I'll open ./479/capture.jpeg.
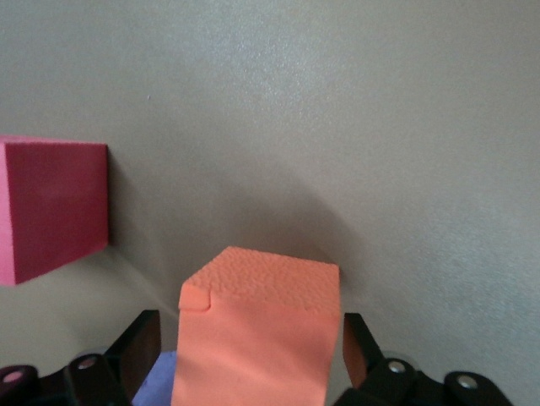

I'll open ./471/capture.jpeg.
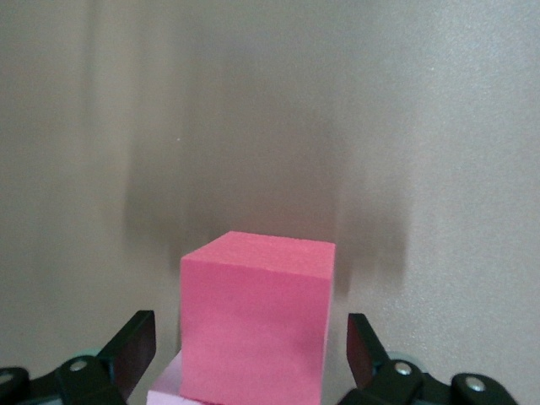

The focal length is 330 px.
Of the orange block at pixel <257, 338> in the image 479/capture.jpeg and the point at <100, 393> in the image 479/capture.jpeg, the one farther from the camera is the orange block at pixel <257, 338> in the image 479/capture.jpeg.
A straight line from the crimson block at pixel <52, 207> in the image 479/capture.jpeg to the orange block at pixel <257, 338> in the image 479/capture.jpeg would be 11 cm long.
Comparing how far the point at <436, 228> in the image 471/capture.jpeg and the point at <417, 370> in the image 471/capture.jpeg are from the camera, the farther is the point at <436, 228> in the image 471/capture.jpeg.
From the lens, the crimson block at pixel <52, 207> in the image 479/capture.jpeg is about 15 cm away.
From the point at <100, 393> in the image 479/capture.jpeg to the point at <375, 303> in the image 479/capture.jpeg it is 13 cm.
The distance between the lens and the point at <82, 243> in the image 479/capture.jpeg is 17 cm.
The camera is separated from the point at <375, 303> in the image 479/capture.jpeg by 17 cm.
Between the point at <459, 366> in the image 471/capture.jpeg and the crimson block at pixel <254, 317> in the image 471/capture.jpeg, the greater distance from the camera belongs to the point at <459, 366> in the image 471/capture.jpeg.
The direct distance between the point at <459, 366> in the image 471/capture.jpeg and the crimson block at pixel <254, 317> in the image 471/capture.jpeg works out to 12 cm.
